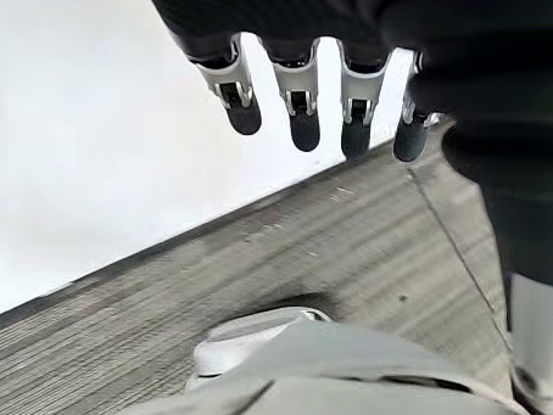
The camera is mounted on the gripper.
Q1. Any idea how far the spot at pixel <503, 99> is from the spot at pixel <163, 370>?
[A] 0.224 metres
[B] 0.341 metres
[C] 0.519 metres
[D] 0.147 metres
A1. [C] 0.519 metres

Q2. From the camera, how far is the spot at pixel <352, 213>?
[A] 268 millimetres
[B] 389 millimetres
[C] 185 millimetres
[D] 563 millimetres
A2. [D] 563 millimetres

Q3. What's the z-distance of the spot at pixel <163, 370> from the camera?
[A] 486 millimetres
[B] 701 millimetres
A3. [A] 486 millimetres

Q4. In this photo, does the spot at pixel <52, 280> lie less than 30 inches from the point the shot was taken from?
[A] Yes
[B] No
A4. [A] Yes

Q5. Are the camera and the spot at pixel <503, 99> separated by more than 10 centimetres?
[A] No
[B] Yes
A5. [A] No

